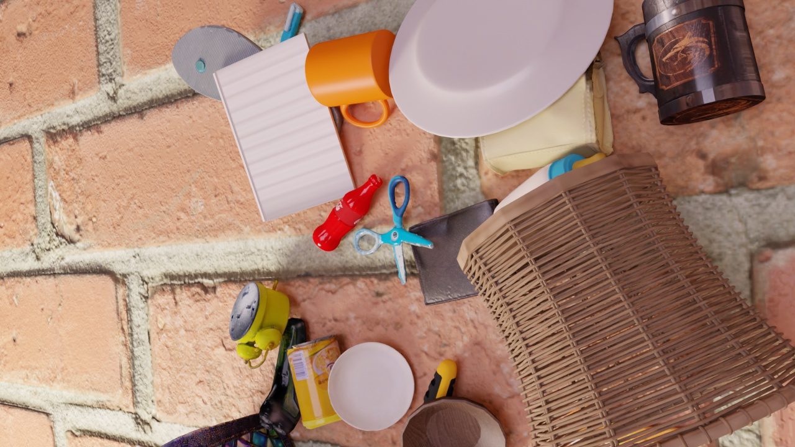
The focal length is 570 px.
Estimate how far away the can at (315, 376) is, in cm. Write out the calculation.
Opposite edges: (311, 341), (329, 424)
Actual size parallel to the image plane: about 10.9 cm
Size in pixels = sqrt((329 - 311)^2 + (424 - 341)^2) = 85 px
Distance = focal length * actual size / size in pixels = 570 * 10.9 / 85 = 73.1 cm
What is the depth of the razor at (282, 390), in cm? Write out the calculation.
Opposite edges: (303, 320), (269, 429)
Actual size parallel to the image plane: about 15.4 cm
Size in pixels = sqrt((303 - 269)^2 + (429 - 320)^2) = 114 px
Distance = focal length * actual size / size in pixels = 570 * 15.4 / 114 = 77.0 cm
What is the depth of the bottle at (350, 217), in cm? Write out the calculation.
Opposite edges: (379, 177), (317, 246)
Actual size parallel to the image plane: about 11.6 cm
Size in pixels = sqrt((379 - 317)^2 + (246 - 177)^2) = 93 px
Distance = focal length * actual size / size in pixels = 570 * 11.6 / 93 = 71.1 cm
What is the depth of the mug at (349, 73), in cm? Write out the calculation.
Opposite edges: (363, 33), (363, 128)
Actual size parallel to the image plane: about 11.5 cm
Size in pixels = 128 - 33 = 95 px
Distance = focal length * actual size / size in pixels = 570 * 11.5 / 95 = 69.0 cm
